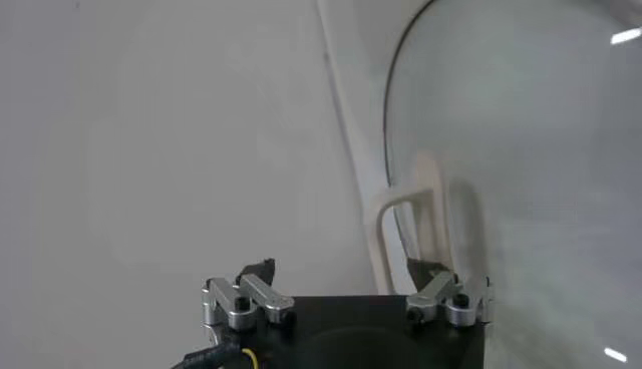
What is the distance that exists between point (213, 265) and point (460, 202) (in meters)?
0.411

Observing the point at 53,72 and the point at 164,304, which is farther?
the point at 164,304

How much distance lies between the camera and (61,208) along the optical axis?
47.5cm

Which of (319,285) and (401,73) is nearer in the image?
(401,73)

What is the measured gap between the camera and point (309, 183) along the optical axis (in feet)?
1.736

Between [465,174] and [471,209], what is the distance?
0.078 feet

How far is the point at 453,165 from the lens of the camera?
0.234 meters

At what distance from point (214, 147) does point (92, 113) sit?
0.563 ft

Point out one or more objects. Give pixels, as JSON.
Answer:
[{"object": "glass", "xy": [522, 151]}]

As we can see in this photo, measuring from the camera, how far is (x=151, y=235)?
500 mm

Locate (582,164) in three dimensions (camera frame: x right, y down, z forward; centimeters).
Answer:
(10.7, -0.9, 13.5)

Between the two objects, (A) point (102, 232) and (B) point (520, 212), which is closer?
(B) point (520, 212)

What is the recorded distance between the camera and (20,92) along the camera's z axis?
1.459 ft

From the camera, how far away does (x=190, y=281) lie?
520 mm

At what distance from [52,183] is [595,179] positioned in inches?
23.69

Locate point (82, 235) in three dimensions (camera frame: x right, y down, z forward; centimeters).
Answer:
(-35.9, 7.1, 48.5)

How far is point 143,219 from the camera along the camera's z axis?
1.625 feet

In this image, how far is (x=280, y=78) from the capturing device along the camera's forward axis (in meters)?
0.498
